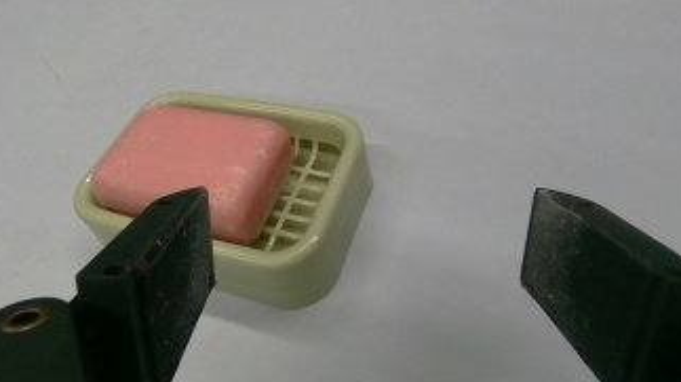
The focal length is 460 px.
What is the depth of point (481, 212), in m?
0.206
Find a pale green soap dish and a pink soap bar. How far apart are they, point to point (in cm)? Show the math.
Pale green soap dish: pixel (279, 271), depth ≈ 17.1 cm
Pink soap bar: pixel (184, 148), depth ≈ 19.4 cm
Offset in the image plane ≈ 6.4 cm
Depth offset = 19.4 − 17.1 = 2.3 cm
Total distance = √(offset in the image plane² + depth offset²) = √(6.4² + 2.3²) = 6.8 cm
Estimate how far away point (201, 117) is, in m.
0.204
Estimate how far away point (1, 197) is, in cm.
26.2
